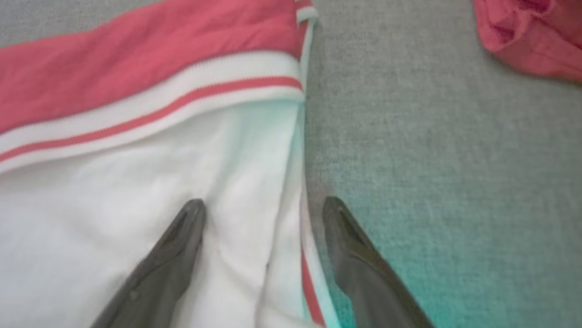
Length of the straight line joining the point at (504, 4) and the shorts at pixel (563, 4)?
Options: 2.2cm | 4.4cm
2.2cm

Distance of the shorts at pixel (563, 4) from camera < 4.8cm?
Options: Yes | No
No

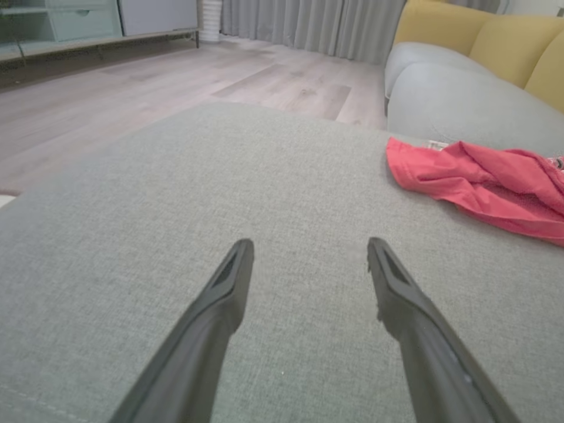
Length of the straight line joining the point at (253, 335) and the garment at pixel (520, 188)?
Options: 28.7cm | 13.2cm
28.7cm

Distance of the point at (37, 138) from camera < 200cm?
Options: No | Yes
Yes

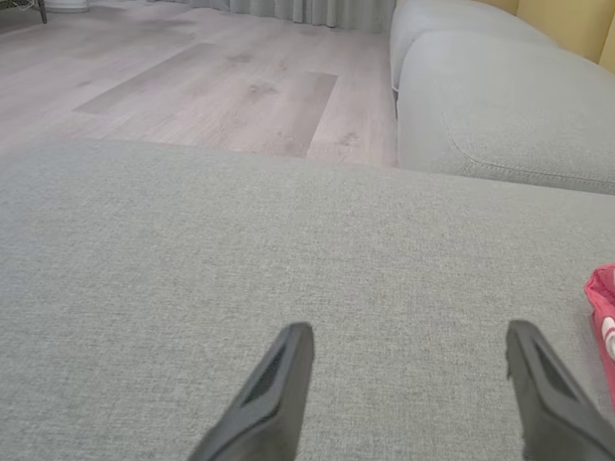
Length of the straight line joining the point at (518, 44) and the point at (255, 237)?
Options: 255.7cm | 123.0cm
123.0cm

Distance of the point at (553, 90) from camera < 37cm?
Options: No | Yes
No

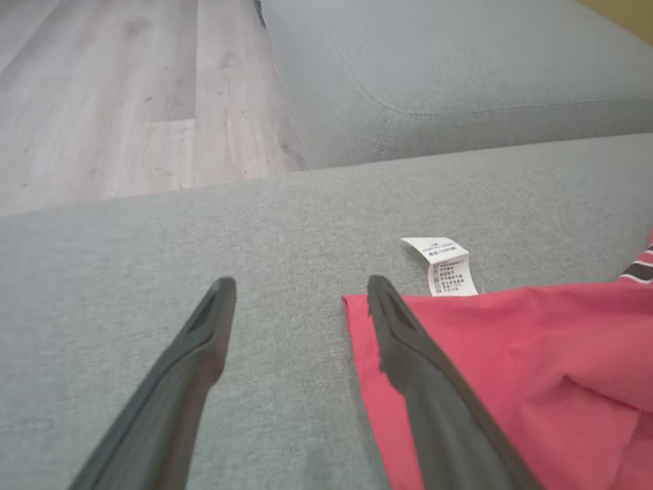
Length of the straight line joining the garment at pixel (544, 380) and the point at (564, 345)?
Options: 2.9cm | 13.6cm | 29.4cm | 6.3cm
2.9cm

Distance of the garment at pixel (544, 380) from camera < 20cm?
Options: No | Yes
Yes

